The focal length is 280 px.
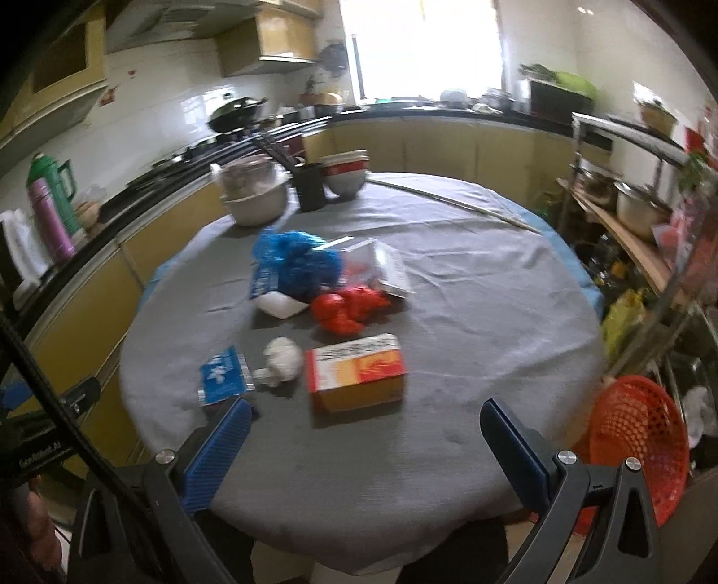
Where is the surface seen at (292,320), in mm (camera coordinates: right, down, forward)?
(-90, 5, 348)

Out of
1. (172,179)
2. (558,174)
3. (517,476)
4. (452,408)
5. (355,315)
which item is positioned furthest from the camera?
(558,174)

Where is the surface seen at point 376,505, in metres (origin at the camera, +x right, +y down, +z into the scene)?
(0.011, 0.152, 0.185)

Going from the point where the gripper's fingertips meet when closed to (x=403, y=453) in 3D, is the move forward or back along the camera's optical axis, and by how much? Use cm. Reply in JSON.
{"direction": "forward", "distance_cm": 8.6}

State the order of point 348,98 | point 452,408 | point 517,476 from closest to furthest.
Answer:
1. point 517,476
2. point 452,408
3. point 348,98

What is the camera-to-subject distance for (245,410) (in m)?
0.106

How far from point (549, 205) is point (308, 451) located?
165.4cm

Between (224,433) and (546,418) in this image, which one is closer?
(224,433)

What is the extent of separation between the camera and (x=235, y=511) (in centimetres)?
18.3

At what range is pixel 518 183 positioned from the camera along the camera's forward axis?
127.0 centimetres

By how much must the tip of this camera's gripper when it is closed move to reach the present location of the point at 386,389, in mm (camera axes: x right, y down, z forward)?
(19, 27, 105)

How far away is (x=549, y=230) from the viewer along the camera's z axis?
450 millimetres

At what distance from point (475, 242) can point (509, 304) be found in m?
0.157

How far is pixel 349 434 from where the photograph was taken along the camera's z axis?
23.5cm

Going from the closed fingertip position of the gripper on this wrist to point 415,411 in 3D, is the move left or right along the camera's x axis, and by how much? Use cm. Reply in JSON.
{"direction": "right", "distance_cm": 4.7}

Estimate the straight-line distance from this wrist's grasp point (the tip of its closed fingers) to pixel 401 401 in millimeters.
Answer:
135

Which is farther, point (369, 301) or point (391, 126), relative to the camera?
point (391, 126)

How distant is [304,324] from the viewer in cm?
34.2

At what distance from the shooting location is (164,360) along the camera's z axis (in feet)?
1.047

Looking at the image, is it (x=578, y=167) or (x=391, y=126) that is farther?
(x=391, y=126)

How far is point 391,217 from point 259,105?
1112 mm

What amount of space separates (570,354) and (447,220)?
34.4cm

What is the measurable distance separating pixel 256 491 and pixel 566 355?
13.63 inches

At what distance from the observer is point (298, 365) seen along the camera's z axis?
274 millimetres

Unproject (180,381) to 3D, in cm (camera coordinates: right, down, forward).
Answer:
(-23.5, 8.4, 29.2)

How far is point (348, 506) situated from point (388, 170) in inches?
65.55

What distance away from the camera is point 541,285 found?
33.5 cm
